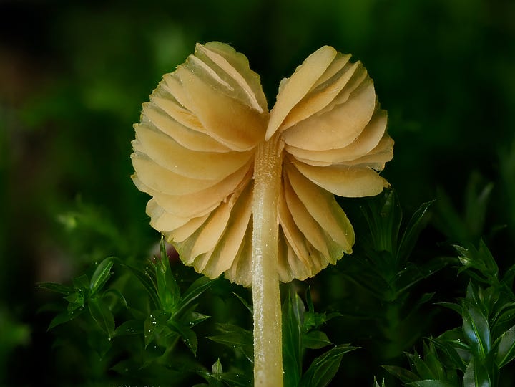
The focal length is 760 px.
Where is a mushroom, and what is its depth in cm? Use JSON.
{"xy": [260, 173], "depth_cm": 4.3}
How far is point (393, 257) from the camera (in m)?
0.050
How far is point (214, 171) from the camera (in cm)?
4.2
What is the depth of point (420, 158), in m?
0.055
